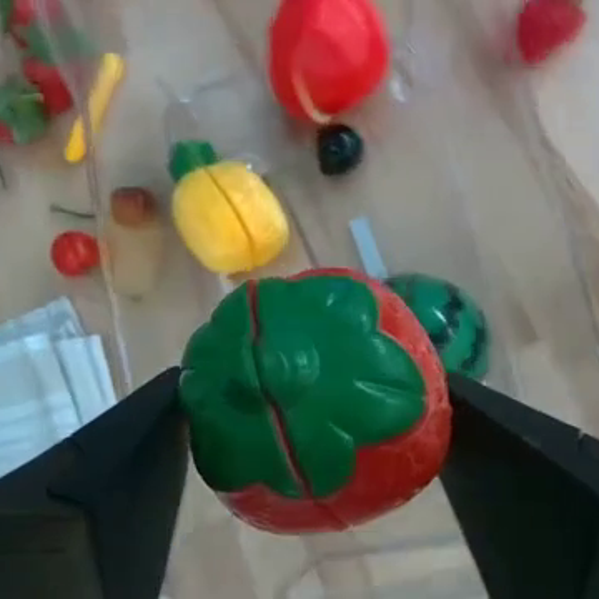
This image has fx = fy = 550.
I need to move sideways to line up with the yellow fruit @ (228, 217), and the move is 2.9 cm to the left.
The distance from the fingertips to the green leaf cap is 3.2 cm.
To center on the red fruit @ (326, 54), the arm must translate right.
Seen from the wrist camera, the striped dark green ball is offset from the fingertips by 6.5 cm to the right.
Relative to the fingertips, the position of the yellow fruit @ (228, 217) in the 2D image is higher.
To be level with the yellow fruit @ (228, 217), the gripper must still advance 14.3 cm.
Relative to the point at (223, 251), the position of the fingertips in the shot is lower.
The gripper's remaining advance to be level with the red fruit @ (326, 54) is 16.6 cm.
